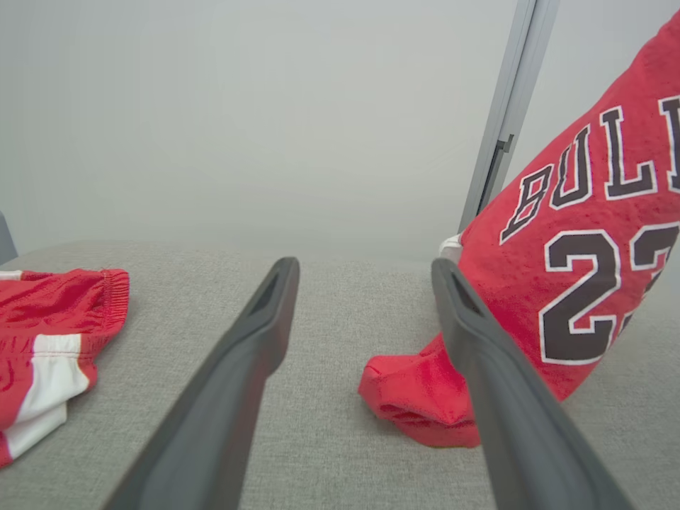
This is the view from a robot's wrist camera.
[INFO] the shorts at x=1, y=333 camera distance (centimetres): 22.6
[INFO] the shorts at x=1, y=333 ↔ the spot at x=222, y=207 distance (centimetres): 52.1
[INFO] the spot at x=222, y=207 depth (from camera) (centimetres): 72.5
